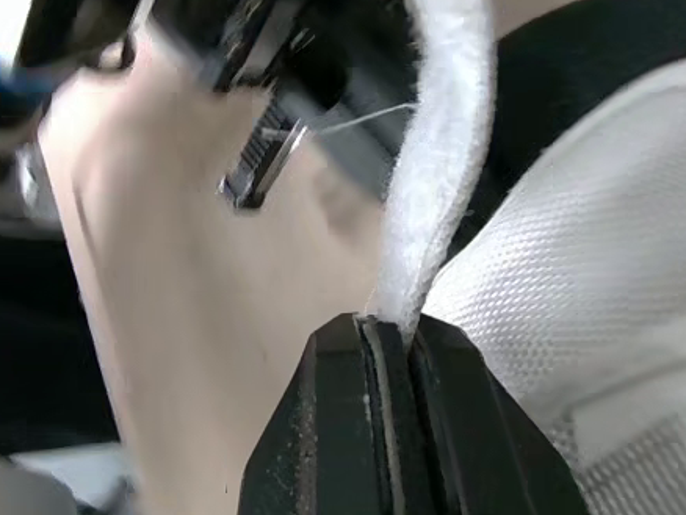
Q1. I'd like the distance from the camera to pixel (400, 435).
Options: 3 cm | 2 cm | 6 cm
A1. 6 cm

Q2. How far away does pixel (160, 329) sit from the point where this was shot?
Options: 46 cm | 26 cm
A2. 26 cm

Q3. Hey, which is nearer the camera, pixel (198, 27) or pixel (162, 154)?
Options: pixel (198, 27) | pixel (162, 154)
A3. pixel (198, 27)

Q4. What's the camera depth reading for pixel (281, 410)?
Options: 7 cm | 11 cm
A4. 7 cm

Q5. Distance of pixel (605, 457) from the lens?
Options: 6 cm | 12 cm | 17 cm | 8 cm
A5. 8 cm

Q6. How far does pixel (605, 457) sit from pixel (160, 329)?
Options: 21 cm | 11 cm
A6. 21 cm

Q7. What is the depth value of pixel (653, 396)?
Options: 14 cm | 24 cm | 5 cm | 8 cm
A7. 8 cm

